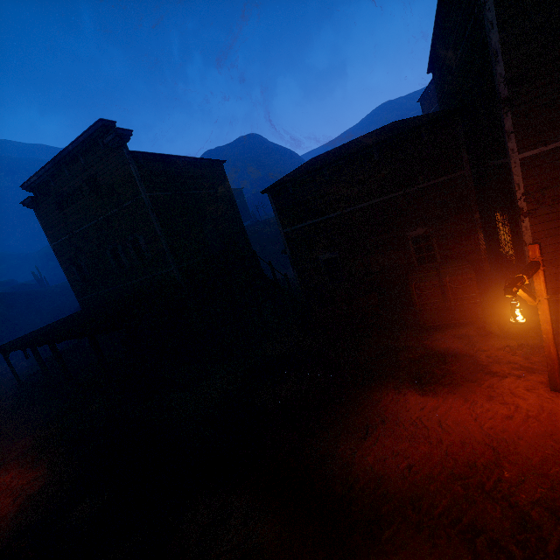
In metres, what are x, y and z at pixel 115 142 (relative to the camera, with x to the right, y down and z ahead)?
(-8.10, -6.77, 13.76)

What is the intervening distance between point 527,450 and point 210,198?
18619mm

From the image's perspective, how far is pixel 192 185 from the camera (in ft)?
57.7

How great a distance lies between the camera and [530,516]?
428 cm

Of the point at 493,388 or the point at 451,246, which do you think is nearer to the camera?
the point at 493,388

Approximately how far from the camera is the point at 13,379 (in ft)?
83.6

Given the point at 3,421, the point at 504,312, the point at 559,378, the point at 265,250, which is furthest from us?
the point at 265,250

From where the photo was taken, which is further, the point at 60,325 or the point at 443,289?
the point at 60,325

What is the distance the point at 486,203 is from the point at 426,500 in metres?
11.1

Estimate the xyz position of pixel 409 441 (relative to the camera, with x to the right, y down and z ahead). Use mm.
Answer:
(2868, 3563, 6180)

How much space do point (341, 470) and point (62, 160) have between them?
19.8m

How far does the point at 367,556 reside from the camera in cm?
447

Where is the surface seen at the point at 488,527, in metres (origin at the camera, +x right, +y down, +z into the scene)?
(3.22, 3.81, 4.32)

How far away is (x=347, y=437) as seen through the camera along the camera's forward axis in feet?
22.4

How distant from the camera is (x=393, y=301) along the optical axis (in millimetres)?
12953

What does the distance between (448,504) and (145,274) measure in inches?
631

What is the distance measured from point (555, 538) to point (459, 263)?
337 inches

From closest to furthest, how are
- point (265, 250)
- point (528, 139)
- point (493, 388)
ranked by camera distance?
1. point (493, 388)
2. point (528, 139)
3. point (265, 250)

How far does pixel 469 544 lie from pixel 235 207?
2042 cm

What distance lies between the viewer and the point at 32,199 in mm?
17891

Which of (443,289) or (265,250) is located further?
(265,250)

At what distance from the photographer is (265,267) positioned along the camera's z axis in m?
36.4

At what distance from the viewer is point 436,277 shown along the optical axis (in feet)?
33.2
